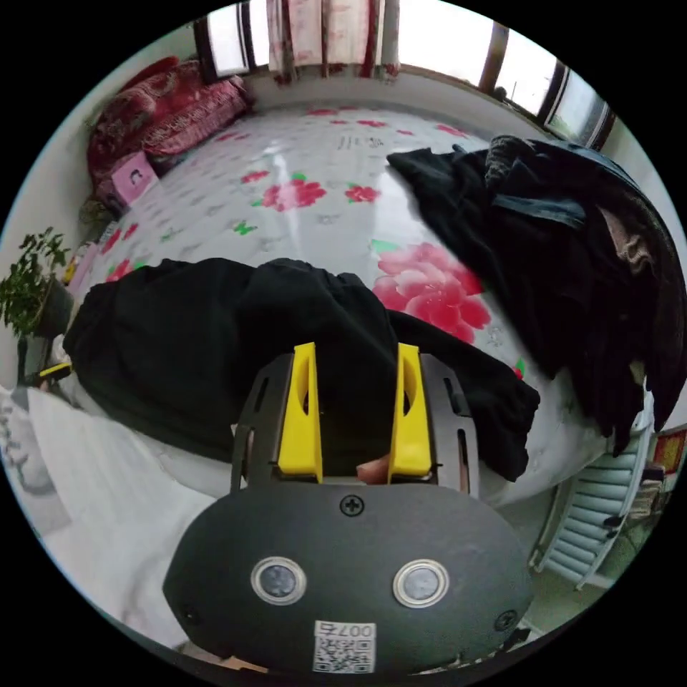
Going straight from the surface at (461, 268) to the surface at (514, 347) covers 205mm.
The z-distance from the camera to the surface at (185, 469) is 249mm.
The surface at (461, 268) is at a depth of 381mm.
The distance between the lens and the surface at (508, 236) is 323mm.
